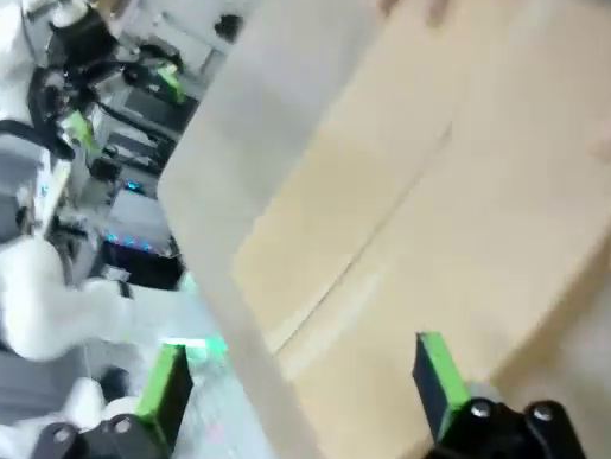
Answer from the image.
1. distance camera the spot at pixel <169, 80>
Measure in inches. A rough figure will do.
15 in
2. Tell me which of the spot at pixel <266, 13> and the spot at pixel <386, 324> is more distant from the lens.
the spot at pixel <266, 13>
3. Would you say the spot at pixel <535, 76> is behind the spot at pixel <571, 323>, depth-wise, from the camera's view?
no
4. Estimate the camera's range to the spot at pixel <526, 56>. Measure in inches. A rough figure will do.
9 in
